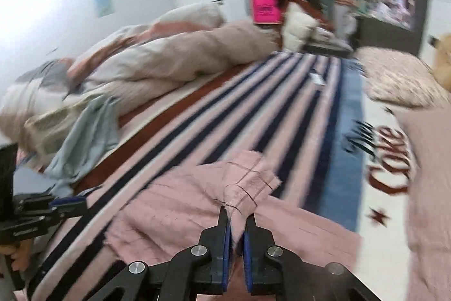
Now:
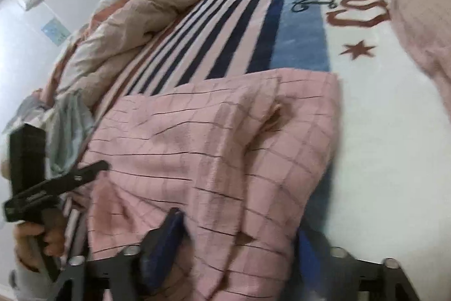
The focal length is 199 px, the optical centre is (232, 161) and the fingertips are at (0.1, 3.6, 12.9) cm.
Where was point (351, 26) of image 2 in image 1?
[380, 189]
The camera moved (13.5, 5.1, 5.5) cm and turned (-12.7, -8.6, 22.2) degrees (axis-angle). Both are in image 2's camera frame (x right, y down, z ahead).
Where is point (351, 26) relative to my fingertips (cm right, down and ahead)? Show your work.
Same point in image 1: (380, 189)
Lens distortion: too large to triangulate
Depth ≈ 16.5 cm
Right of the camera ≈ 14.2 cm
Down from the camera ≈ -16.2 cm
Offset = (right, down, depth) − fingertips = (14.2, -16.2, 16.5) − (0.1, 3.6, 12.9) = (14.1, -19.8, 3.6) cm
If I closed now, would that point be between the fingertips? no
